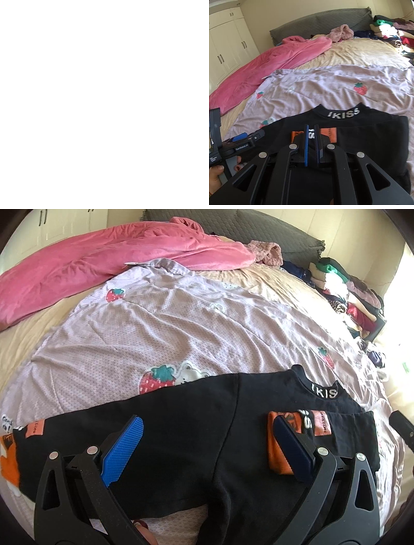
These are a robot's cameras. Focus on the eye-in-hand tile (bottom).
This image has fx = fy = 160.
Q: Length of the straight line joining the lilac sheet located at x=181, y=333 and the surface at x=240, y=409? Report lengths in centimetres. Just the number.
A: 15.6
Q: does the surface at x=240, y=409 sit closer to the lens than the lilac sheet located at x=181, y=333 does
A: Yes
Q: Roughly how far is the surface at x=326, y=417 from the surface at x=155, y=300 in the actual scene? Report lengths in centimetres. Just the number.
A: 41.6
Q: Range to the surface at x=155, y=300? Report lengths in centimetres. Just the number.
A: 31.9
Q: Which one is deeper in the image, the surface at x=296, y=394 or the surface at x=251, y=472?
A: surface at x=296, y=394
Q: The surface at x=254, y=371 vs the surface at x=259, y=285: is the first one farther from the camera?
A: No
